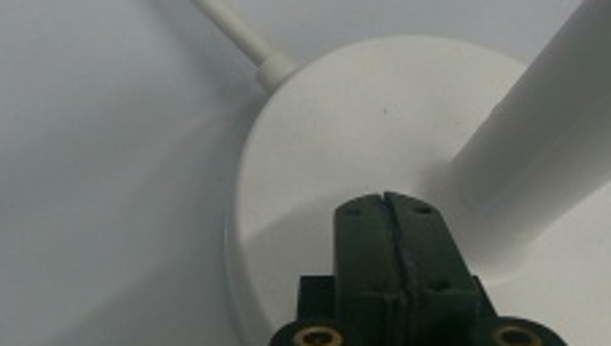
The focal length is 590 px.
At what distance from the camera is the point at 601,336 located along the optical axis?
0.116 m

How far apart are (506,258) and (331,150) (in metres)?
0.042

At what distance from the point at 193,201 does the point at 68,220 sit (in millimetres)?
29

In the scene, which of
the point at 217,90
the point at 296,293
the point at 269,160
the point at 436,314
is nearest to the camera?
the point at 436,314

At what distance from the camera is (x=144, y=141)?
15.1cm

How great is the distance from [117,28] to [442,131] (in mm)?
94

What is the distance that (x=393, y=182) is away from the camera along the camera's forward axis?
0.405 ft

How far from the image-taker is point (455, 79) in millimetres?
141

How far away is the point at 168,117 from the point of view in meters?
0.156

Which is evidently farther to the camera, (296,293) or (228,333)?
(228,333)

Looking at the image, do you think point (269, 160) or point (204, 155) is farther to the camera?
point (204, 155)

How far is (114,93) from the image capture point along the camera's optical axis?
15.6 centimetres

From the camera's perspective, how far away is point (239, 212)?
0.115 metres

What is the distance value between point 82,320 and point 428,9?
142 mm

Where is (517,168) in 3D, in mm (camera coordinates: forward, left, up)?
(96, -35, 1)

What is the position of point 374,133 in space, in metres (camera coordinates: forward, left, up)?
(0.129, -0.015, 0.008)

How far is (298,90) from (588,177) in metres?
0.064

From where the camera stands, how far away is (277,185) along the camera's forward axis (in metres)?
0.119

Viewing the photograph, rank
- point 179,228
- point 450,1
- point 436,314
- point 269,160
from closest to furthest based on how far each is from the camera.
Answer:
point 436,314, point 269,160, point 179,228, point 450,1

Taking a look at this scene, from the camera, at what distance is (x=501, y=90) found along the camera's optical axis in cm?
14.2

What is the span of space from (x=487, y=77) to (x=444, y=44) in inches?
0.53

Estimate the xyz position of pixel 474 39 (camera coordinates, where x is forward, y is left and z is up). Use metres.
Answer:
(0.193, -0.056, 0.044)

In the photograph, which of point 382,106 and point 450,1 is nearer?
point 382,106
